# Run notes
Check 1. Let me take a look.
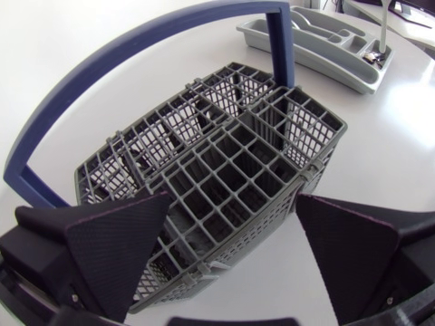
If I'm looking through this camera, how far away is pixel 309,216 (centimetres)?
9.1 centimetres
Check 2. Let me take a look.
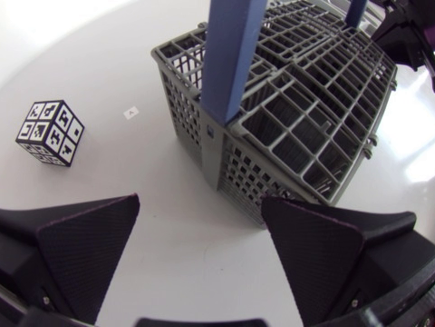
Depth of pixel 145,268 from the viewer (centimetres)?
17.3 centimetres
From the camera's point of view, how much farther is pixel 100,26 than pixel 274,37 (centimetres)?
21.7 centimetres
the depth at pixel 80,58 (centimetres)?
29.8 centimetres
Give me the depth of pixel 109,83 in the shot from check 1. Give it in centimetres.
50.8 centimetres
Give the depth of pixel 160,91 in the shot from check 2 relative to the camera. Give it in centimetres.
26.1 centimetres
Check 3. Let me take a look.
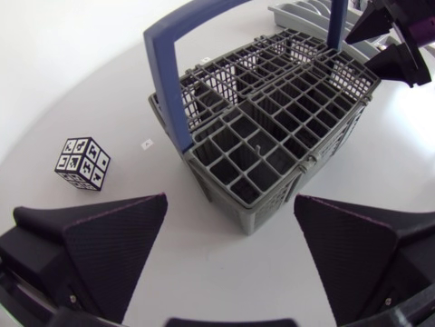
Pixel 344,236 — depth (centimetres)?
6.0 centimetres
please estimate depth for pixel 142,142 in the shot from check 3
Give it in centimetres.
31.7 centimetres
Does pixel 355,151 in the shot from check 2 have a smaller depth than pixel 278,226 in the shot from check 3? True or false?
true
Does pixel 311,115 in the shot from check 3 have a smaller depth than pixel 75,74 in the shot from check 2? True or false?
true
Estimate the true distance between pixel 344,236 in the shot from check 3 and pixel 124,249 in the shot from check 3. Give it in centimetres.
8.1 centimetres
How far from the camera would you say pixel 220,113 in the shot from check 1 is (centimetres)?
17.4 centimetres
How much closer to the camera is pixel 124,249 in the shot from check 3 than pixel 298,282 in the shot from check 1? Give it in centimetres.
11.8 centimetres
